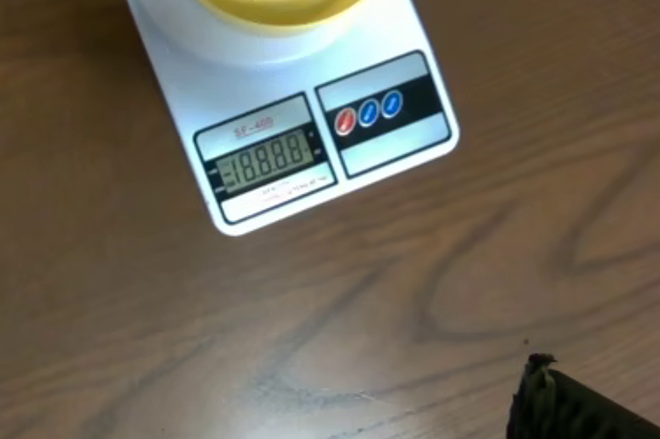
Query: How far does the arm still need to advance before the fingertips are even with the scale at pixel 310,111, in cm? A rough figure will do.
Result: 24 cm
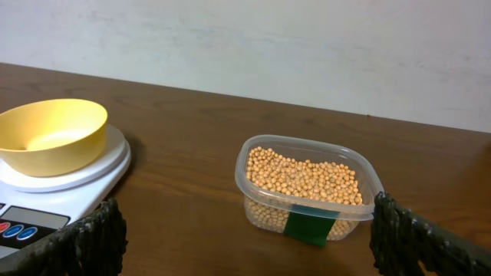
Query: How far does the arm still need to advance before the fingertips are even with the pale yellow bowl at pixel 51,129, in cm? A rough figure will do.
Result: 23 cm
